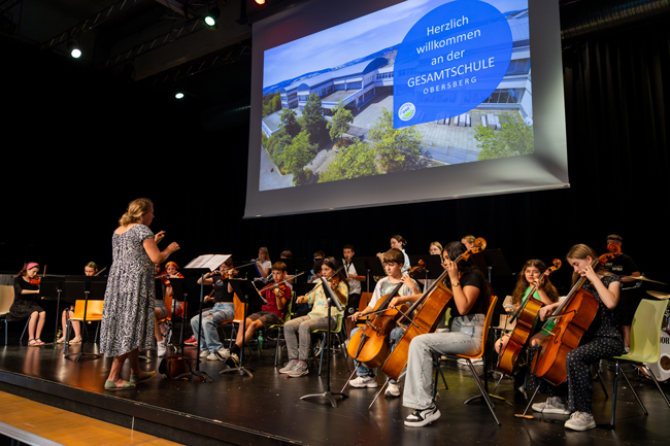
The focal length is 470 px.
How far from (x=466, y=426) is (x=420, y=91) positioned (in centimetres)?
387

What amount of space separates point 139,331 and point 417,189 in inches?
133

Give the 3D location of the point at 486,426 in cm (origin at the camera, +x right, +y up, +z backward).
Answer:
(87, -118, -272)

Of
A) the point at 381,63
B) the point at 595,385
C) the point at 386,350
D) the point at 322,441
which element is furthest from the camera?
the point at 381,63

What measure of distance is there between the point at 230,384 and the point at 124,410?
85 centimetres

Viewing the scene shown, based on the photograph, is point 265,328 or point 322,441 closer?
point 322,441

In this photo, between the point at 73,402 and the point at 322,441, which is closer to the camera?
the point at 322,441

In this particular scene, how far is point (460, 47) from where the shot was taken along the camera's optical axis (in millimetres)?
5180

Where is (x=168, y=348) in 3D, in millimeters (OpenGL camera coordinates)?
(-2151, -1625, -6078)

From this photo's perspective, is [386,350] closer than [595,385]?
Yes

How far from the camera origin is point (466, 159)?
5.20m

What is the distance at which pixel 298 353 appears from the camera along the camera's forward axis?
4469mm

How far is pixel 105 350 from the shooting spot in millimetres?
3447

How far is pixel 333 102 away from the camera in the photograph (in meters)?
6.29

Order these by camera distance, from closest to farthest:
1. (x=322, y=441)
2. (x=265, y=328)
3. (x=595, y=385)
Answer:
(x=322, y=441) → (x=595, y=385) → (x=265, y=328)

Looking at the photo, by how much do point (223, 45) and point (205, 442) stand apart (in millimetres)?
7440

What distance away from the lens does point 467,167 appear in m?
5.20

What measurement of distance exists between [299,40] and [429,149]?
8.95 feet

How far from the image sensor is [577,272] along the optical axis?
301 cm

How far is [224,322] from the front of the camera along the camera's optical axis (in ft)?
17.1

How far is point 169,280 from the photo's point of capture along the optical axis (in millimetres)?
4727

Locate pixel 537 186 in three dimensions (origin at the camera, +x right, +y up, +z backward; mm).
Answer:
(2033, 362, -4723)

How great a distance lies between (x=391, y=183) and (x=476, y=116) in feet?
4.07
